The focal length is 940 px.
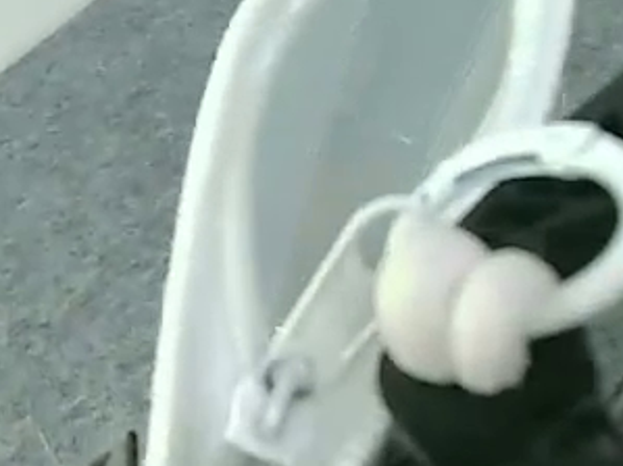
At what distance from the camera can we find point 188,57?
1.385 ft

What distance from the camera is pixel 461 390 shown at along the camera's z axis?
92 millimetres

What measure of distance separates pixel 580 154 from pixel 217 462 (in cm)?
5.9

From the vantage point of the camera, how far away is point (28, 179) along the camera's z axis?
0.40 meters

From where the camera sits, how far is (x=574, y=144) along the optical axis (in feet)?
0.29

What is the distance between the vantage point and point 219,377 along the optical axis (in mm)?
118

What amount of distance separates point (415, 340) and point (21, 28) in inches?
18.10

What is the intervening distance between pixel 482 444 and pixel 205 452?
4.0 cm

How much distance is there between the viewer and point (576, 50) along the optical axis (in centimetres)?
36.2

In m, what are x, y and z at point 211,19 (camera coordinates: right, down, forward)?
(-0.046, -0.097, 0.435)

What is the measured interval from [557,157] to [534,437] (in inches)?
1.05

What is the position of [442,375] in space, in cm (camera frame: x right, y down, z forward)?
(1.3, 1.4, 9.1)

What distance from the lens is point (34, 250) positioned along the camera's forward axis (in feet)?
1.22

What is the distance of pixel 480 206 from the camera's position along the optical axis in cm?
9.6

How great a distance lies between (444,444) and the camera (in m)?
0.09

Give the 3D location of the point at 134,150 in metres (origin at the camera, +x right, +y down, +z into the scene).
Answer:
(-0.074, -0.034, 0.390)

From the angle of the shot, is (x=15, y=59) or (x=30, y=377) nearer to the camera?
(x=30, y=377)

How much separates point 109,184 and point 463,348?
0.31 m

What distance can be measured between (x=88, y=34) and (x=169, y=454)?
37.7 cm
